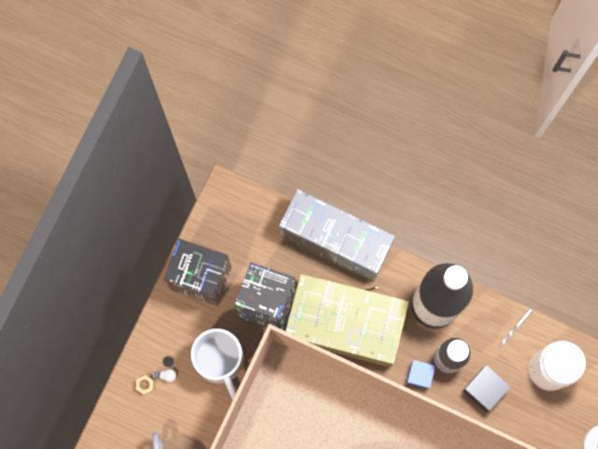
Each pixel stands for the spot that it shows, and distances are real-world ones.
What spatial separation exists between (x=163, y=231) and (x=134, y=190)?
40.3cm

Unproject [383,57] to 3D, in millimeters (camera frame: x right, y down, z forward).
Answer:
(194, -383, 3122)

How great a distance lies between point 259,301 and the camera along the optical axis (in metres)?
1.973

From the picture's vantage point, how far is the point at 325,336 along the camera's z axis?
2.090 meters

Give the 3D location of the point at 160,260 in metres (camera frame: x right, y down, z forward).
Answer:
(-0.266, 0.069, 2.612)

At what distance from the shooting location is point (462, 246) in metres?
3.039

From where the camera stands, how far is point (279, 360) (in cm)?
214.4

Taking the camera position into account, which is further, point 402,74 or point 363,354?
point 402,74

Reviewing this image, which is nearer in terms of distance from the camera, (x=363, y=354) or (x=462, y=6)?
(x=363, y=354)

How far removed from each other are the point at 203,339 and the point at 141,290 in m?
0.482

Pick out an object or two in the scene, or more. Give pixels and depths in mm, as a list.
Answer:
- bottle (451, 355): 2009 mm
- block (486, 388): 2090 mm

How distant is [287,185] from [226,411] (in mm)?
1011

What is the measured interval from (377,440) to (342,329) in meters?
0.185

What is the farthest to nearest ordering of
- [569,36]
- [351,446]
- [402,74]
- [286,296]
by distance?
[402,74] → [569,36] → [351,446] → [286,296]

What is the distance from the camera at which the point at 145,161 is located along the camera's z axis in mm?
2092

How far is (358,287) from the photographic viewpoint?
216.8cm

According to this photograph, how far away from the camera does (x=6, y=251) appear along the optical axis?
303.9 cm

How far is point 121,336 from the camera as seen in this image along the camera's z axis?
257.4cm
